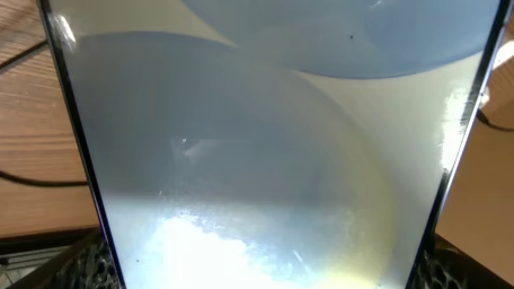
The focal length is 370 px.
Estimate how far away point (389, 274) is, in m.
0.086
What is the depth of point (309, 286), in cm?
8.9
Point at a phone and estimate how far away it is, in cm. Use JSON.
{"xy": [275, 52], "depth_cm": 6.2}
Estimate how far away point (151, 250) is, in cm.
8.4
